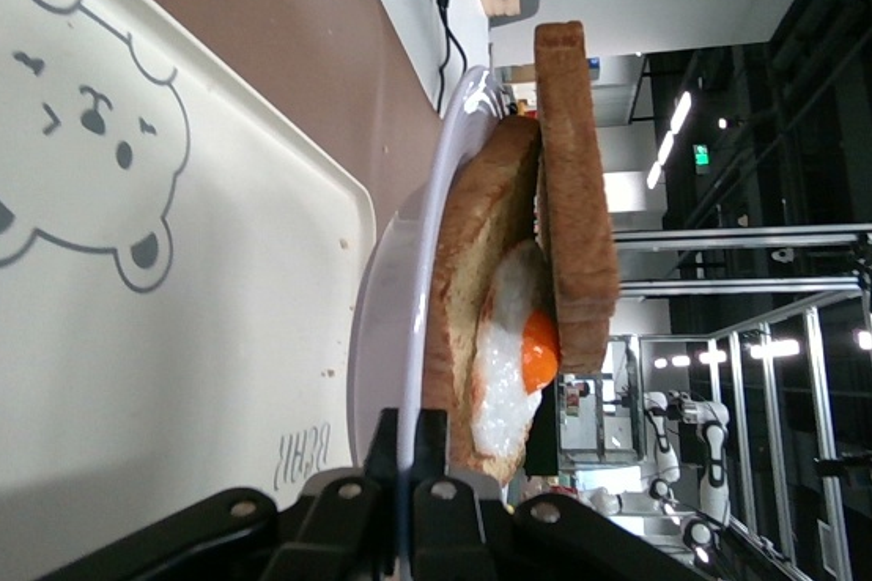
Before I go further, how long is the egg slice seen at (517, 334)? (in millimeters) 72 mm
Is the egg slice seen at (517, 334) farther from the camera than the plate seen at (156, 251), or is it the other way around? the plate
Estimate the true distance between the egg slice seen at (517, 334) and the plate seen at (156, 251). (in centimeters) 15.4 cm
